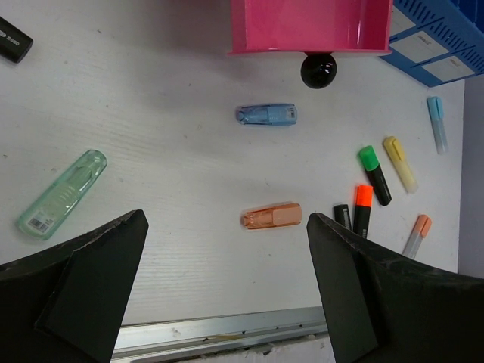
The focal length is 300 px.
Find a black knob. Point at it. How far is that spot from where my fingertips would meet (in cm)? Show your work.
Where the fingertips would meet: pixel (225, 217), depth ≈ 14.9 cm
Black knob: pixel (318, 69), depth ≈ 24.9 cm
Ahead = object depth − fingertip depth = 24.9 − 14.9 = 10.0 cm
Right of the fingertips ≈ 7.5 cm
Down from the fingertips ≈ -11.3 cm
Straight-line distance = √(ahead² + right² + down²) = √(10.0² + 7.5² + (-11.3)²) = 16.9 cm
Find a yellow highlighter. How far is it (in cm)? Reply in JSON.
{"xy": [392, 145], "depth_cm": 49.3}
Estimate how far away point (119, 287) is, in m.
0.118
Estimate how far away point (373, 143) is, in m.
0.487
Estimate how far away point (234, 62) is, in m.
0.345
